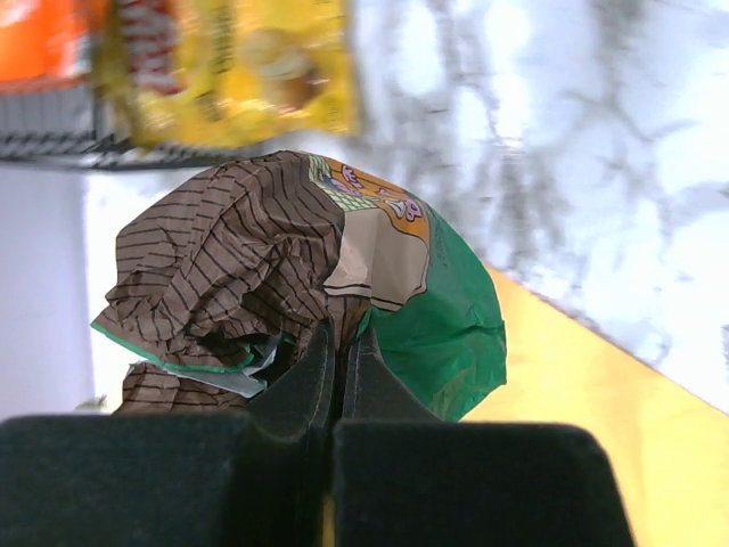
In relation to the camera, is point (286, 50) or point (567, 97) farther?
point (286, 50)

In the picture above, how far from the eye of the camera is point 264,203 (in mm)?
133

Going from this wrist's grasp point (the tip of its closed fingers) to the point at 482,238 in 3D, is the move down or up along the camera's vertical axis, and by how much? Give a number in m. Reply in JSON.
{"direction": "up", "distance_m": 0.049}

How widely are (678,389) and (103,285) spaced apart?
0.543 m

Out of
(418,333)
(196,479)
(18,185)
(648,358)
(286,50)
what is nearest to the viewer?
(196,479)

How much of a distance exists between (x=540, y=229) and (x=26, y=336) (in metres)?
0.497

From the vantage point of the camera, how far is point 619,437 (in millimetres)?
319

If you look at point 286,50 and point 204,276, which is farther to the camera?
point 286,50

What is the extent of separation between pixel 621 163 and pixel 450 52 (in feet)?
0.470

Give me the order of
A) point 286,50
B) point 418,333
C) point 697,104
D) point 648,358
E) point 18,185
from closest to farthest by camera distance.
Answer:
point 418,333 → point 697,104 → point 648,358 → point 286,50 → point 18,185

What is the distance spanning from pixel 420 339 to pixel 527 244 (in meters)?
0.194

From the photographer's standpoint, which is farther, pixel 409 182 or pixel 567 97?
pixel 409 182

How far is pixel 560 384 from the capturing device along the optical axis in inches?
12.93

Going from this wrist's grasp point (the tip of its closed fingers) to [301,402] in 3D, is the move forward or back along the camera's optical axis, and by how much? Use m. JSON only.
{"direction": "back", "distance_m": 0.065}

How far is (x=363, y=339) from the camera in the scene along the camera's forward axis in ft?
0.421

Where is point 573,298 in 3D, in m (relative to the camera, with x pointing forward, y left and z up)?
(0.318, -0.147, -0.014)

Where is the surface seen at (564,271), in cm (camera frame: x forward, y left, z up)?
(31.7, -14.1, 0.5)

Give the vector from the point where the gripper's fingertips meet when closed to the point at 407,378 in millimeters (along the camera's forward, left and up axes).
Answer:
(8, -20, -16)

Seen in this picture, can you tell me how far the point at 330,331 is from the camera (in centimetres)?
12.9

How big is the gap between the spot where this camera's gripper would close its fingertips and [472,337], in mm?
59

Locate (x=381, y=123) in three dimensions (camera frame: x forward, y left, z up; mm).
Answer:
(351, -11, 122)

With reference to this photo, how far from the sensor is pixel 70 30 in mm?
245

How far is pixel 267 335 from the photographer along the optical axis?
0.437 ft

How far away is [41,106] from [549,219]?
41.5cm

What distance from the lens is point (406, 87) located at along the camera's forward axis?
0.340 m

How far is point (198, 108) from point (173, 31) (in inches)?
2.29

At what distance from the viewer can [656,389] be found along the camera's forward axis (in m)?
0.306
